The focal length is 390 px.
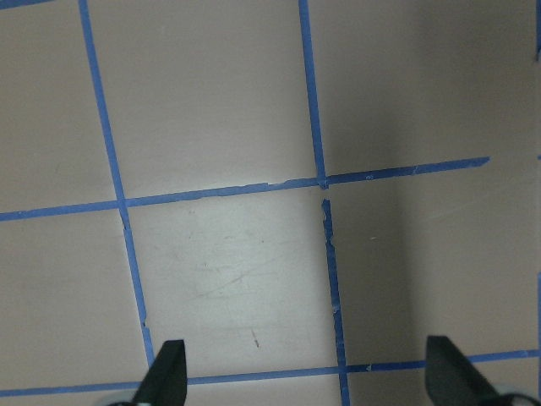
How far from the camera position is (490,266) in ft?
1.49

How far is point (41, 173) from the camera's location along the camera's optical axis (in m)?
0.47

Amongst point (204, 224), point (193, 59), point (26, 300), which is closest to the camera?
point (193, 59)

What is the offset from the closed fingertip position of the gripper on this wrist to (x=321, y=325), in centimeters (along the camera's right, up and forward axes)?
(4.7, -9.0, 31.9)

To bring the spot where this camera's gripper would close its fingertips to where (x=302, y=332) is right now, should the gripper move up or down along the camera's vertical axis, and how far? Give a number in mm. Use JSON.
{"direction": "down", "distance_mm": 100}

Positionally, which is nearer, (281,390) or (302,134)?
(302,134)

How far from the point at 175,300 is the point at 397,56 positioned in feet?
1.26

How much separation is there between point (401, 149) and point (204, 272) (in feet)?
0.89

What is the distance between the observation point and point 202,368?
49.9 cm

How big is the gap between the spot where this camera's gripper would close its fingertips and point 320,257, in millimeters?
308

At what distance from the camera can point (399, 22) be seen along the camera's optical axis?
41.6 cm

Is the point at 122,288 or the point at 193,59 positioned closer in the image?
the point at 193,59

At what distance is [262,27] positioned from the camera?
42.5 centimetres

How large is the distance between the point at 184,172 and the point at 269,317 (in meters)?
0.20

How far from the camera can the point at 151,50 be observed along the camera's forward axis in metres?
0.44

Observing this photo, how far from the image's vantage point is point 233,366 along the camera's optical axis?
49.6 centimetres

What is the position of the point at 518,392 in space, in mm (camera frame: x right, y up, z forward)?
(303, -232, 480)

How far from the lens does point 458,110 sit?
1.405 ft

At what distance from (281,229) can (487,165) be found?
0.24m

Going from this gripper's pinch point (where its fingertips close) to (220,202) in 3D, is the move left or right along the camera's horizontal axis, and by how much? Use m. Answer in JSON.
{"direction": "left", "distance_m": 0.074}

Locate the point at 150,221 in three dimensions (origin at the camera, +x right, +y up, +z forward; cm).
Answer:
(-14.6, -2.0, 47.0)

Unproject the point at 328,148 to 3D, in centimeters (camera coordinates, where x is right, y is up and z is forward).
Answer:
(6.3, 6.3, 44.3)

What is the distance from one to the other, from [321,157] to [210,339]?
0.865 ft

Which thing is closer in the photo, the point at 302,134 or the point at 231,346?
the point at 302,134

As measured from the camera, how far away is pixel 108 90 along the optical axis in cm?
44.6

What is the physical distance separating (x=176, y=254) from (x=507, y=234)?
38.7 centimetres

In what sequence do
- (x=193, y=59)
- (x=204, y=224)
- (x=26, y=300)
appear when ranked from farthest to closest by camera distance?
(x=26, y=300) → (x=204, y=224) → (x=193, y=59)
